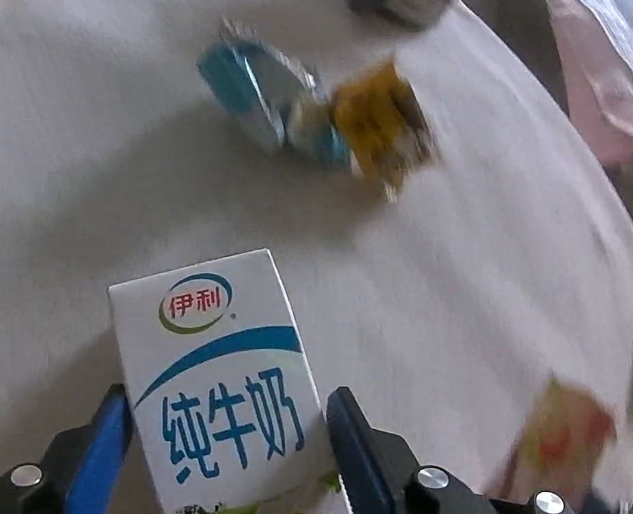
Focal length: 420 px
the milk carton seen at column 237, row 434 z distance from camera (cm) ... 10.0
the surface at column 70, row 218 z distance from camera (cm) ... 14.8
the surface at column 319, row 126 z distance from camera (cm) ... 18.6
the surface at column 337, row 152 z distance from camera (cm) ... 19.6
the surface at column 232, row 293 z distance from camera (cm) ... 11.7
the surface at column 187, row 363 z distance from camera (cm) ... 10.5
